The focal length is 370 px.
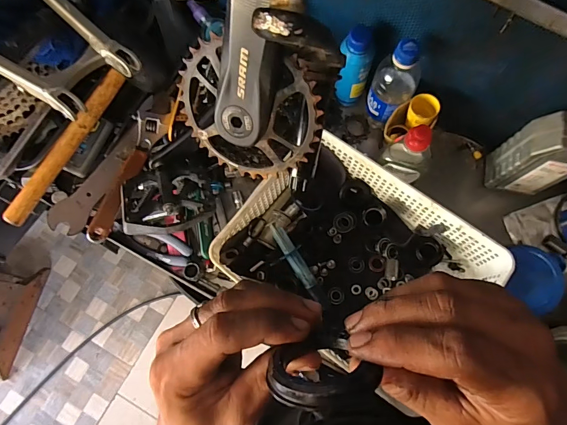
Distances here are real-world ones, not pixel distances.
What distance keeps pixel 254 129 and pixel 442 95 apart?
1.216ft

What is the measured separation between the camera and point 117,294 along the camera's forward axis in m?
1.411

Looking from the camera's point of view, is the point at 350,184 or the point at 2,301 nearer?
the point at 350,184

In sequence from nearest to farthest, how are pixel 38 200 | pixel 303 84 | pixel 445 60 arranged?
pixel 303 84
pixel 445 60
pixel 38 200

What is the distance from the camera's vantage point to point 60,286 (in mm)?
1402

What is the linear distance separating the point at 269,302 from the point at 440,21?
16.66 inches

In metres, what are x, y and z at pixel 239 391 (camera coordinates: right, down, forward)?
(-0.026, 0.106, 0.220)

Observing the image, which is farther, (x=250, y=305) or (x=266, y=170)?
(x=266, y=170)

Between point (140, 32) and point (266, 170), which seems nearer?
point (266, 170)

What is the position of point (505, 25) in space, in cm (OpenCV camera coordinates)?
(24.6, -20.6, 41.4)

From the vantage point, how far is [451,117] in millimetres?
594

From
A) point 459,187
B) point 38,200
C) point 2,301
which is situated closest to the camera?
point 38,200

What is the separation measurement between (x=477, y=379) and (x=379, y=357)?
0.041 meters

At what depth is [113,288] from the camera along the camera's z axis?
140.8 cm

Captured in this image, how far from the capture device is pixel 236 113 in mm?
323

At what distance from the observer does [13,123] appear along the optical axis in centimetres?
54.5

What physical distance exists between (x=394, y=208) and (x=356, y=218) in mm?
61

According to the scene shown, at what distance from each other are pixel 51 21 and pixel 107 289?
1091 mm

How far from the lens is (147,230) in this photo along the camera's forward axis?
1.493 ft

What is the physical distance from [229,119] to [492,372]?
0.866 ft

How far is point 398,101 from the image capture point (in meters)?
0.535

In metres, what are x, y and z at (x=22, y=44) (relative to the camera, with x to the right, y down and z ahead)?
(-0.350, -0.226, 0.512)

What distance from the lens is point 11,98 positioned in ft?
1.764
